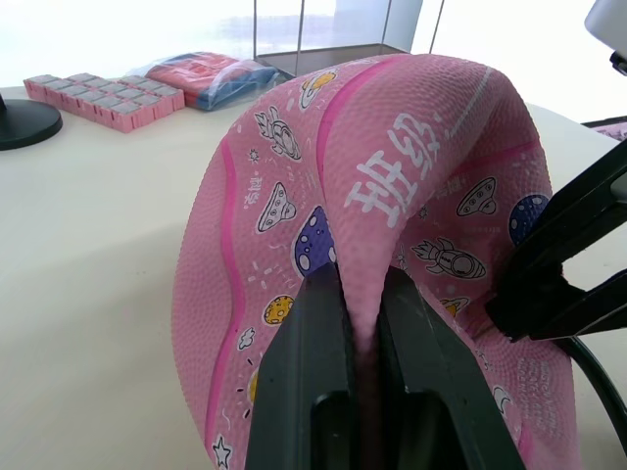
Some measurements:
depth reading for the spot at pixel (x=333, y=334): 6.2 centimetres.
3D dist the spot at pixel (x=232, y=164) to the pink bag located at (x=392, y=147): 7.5 centimetres.
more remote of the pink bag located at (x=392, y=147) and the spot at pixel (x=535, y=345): The spot at pixel (x=535, y=345).
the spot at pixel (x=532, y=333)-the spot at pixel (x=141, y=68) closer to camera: The spot at pixel (x=532, y=333).
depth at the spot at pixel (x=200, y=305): 13.4 centimetres.
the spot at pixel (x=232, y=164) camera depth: 13.7 centimetres.
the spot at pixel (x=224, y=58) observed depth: 53.3 centimetres.
